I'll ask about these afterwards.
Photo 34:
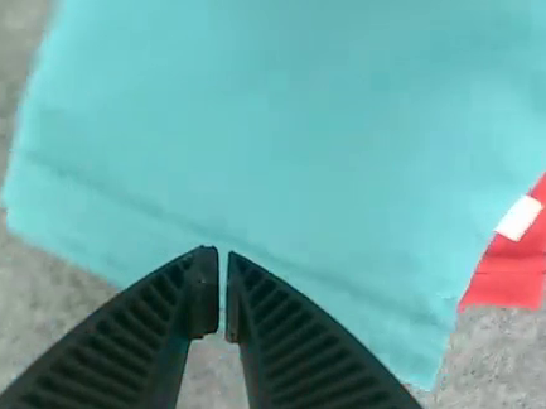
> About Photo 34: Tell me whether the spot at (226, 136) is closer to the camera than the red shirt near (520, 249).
Yes
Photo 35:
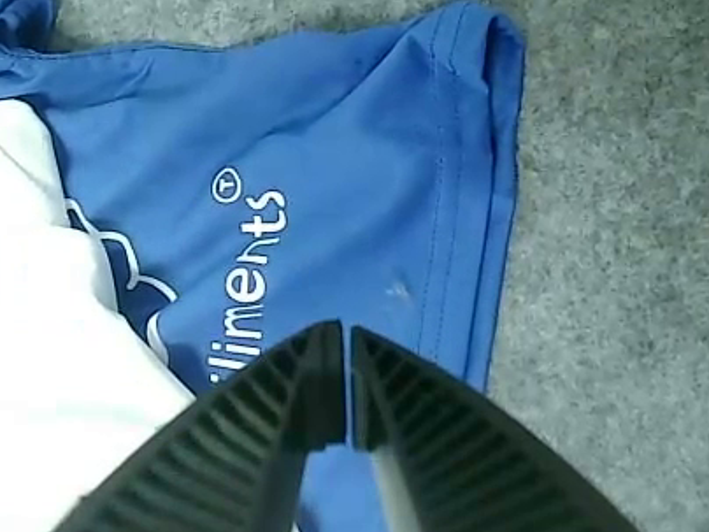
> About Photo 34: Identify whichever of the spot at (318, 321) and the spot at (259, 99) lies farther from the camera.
The spot at (259, 99)
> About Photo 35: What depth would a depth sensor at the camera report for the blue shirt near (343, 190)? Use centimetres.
Approximately 26.0 cm
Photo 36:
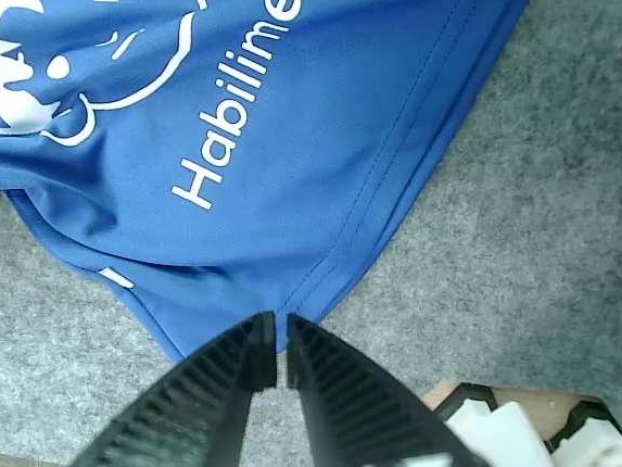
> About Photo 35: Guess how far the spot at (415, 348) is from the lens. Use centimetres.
Approximately 27.1 cm
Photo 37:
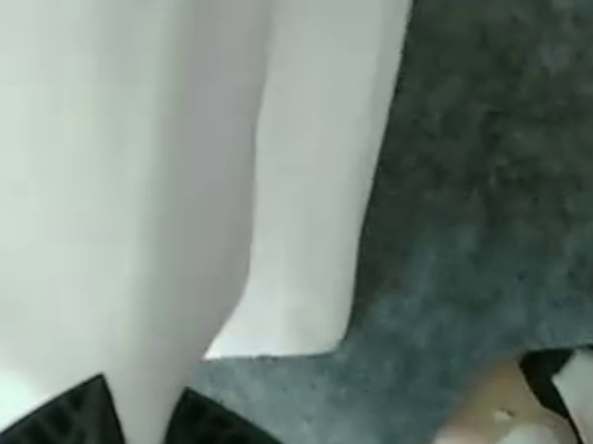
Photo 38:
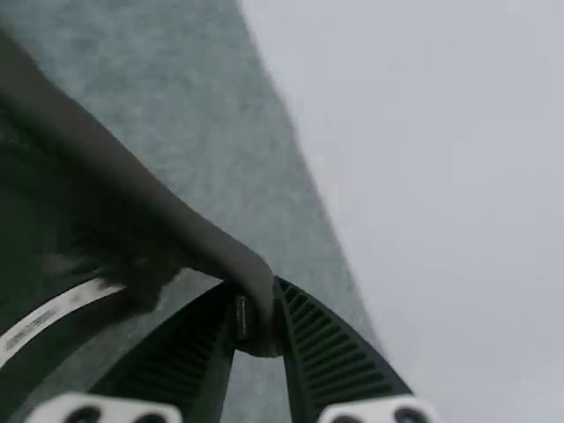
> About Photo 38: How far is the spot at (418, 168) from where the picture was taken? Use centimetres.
Approximately 36.0 cm
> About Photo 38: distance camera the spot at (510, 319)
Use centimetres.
Approximately 41.4 cm
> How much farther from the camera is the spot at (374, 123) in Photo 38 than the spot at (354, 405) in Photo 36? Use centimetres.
25.5 cm
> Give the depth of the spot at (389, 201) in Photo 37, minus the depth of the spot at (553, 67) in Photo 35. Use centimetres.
-7.4 cm
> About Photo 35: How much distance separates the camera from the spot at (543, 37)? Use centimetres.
Approximately 25.3 cm
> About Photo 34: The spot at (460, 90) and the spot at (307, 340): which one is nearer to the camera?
The spot at (307, 340)
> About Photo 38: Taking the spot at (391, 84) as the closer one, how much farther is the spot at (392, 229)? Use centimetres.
Approximately 8.6 cm
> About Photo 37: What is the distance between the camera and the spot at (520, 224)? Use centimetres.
Approximately 18.4 cm
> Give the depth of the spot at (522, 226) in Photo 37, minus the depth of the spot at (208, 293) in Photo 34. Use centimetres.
6.4 cm
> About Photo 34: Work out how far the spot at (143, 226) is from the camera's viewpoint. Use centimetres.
Approximately 16.9 cm
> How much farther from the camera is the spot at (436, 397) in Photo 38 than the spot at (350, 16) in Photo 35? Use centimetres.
24.0 cm
